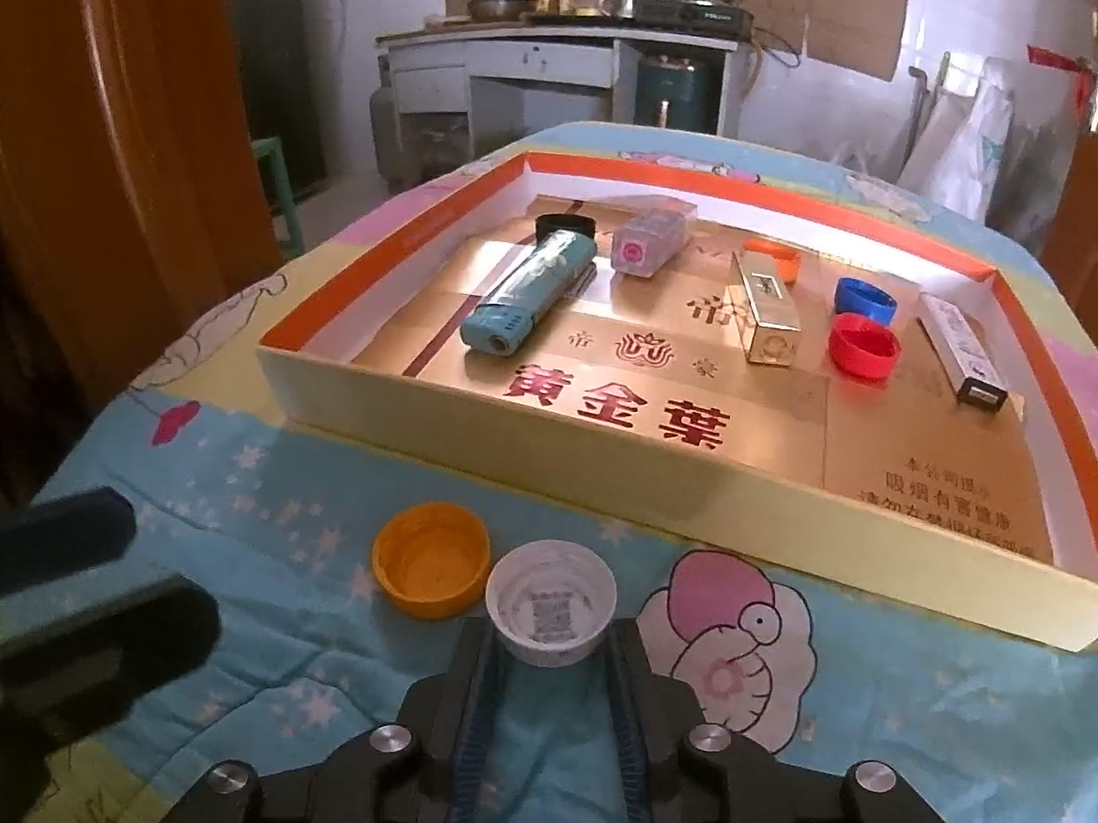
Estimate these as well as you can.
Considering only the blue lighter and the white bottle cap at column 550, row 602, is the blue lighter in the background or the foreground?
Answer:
the background
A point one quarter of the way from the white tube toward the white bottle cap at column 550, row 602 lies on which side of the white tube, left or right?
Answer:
left
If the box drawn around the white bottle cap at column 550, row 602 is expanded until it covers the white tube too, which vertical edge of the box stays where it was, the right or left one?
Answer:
left
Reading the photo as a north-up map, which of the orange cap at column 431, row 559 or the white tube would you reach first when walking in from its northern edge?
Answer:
the white tube
